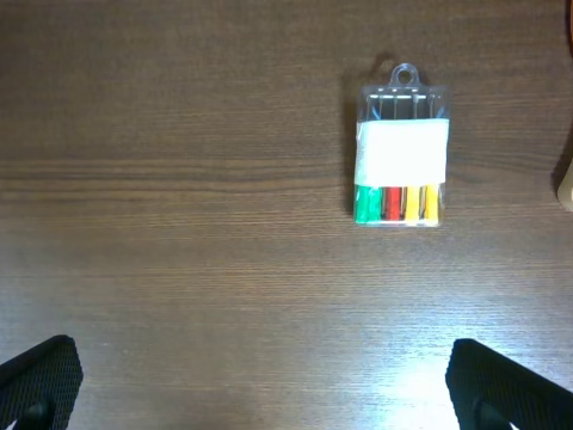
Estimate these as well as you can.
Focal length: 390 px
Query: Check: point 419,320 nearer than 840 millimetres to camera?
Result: Yes
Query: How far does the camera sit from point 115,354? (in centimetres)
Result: It's roughly 34.6 centimetres from the lens.
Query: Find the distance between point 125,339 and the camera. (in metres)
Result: About 0.345 metres.
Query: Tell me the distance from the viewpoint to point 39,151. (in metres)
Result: Roughly 0.330 metres.
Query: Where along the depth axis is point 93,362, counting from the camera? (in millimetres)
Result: 346 millimetres, roughly.
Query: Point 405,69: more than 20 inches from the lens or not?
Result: No
